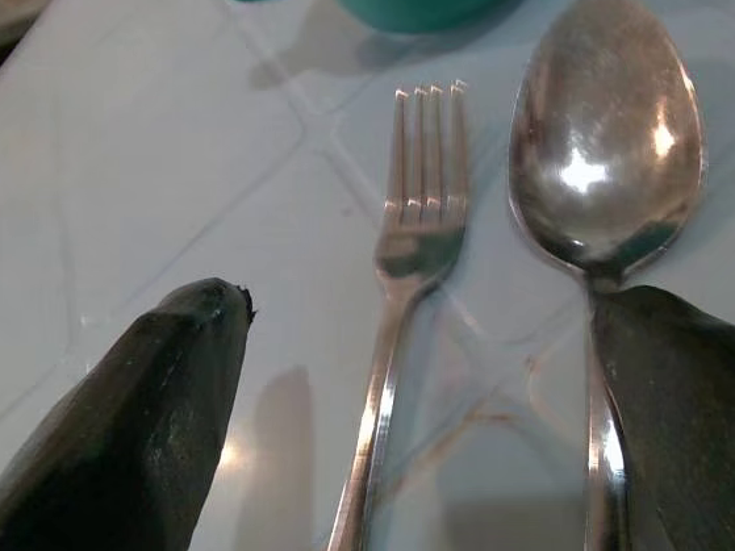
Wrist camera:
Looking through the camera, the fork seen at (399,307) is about 0.128 m away.
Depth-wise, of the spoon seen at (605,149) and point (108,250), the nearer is the spoon seen at (605,149).
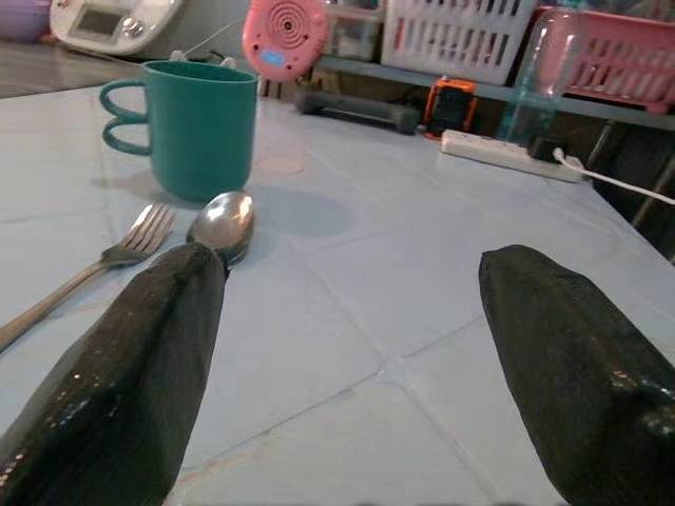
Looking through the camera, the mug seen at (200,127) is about 0.287 m away.
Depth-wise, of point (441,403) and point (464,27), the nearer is point (441,403).
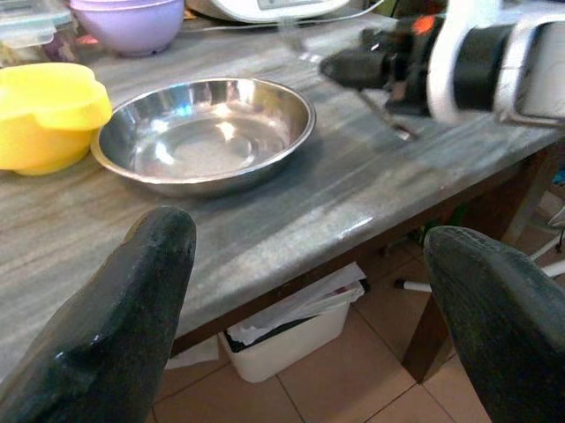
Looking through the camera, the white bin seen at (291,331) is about 0.720 m away.
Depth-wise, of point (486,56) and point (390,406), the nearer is point (486,56).
